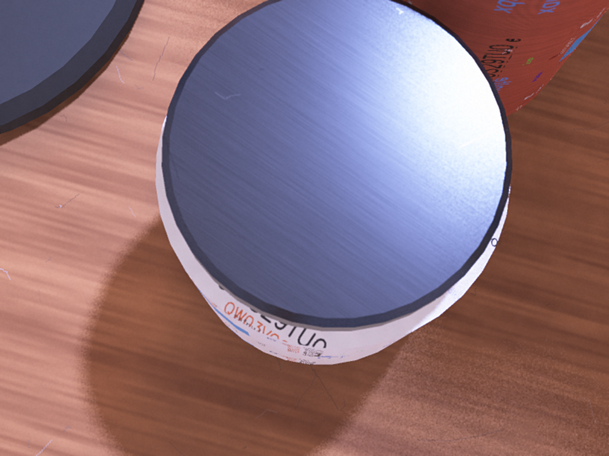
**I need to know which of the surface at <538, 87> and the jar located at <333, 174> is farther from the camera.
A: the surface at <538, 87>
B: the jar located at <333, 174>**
A

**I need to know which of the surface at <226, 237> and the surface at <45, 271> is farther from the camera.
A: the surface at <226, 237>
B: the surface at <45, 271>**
B

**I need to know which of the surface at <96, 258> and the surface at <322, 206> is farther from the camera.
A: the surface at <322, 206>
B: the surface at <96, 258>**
B

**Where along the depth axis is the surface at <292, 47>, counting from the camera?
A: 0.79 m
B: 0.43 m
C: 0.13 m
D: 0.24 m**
D

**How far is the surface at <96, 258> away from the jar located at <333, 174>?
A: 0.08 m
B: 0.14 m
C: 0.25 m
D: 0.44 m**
B

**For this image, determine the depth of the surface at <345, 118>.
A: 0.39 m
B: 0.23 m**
B

